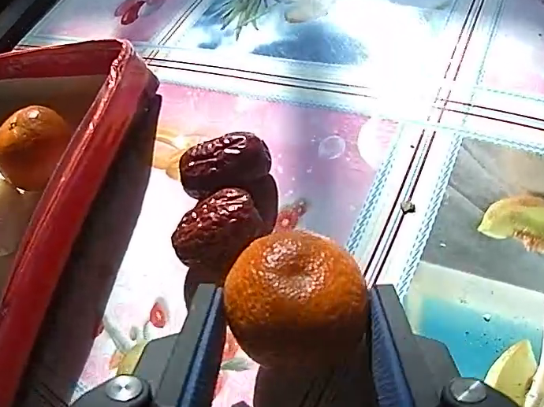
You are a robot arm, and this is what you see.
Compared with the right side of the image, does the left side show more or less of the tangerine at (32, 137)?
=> More
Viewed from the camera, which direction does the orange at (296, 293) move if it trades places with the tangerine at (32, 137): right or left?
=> Left
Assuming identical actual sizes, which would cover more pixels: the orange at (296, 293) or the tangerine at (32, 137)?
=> The orange
